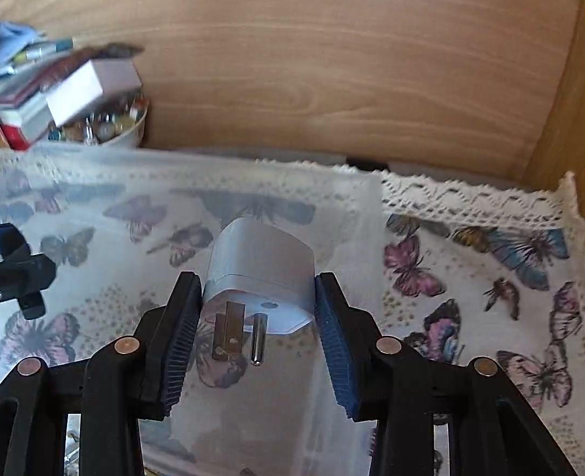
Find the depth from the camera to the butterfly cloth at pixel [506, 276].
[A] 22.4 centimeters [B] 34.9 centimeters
A

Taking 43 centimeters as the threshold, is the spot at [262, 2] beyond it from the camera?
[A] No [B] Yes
A

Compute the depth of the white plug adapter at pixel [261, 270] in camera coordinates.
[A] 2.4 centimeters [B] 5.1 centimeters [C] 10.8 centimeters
C

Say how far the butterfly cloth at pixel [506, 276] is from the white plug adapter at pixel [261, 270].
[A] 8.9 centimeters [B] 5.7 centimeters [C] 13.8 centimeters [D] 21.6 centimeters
D

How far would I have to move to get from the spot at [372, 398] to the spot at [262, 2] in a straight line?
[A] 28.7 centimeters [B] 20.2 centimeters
A

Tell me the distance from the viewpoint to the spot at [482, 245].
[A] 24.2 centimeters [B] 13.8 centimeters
A

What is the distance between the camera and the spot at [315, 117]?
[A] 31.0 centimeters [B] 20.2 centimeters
A

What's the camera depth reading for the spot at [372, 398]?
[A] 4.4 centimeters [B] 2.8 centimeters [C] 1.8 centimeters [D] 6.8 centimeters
D

